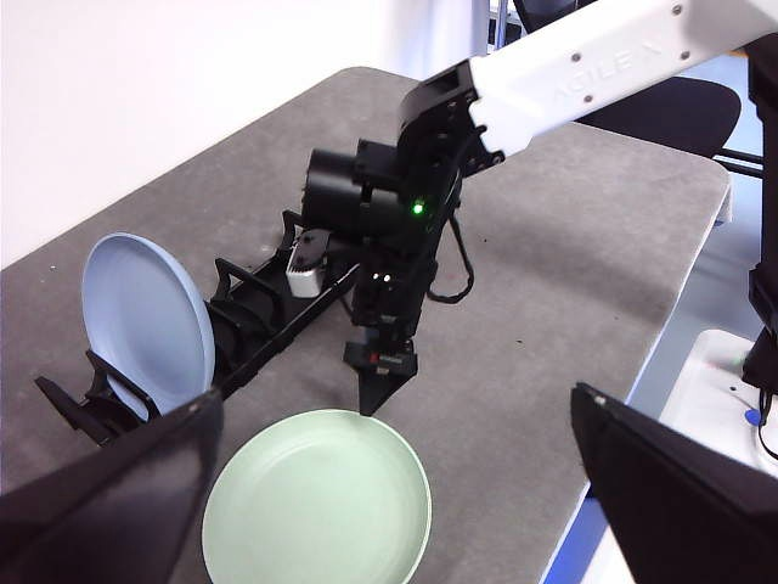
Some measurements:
In your own frame, how far and which ways do you need to move to touch the green plate at column 316, row 499? [centimeters] A rough figure will do. Format: JSON Count right and down and forward as positive.
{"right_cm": -8, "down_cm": 29, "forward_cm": 30}
